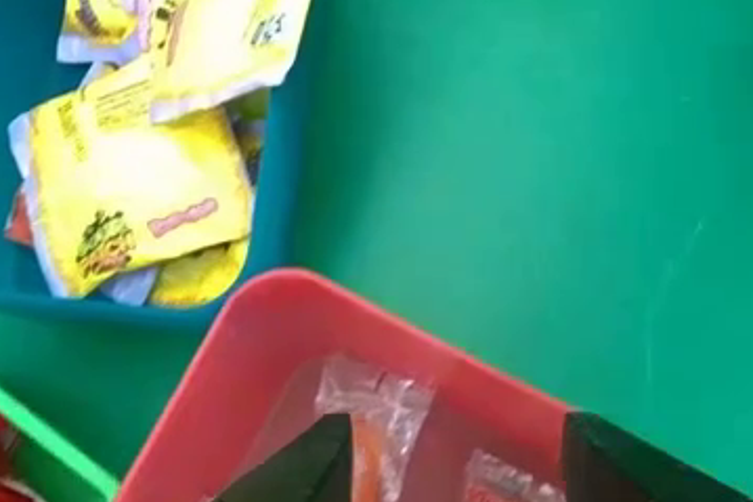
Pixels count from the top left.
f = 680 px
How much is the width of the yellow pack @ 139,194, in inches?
3.1
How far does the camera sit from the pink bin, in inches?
7.9
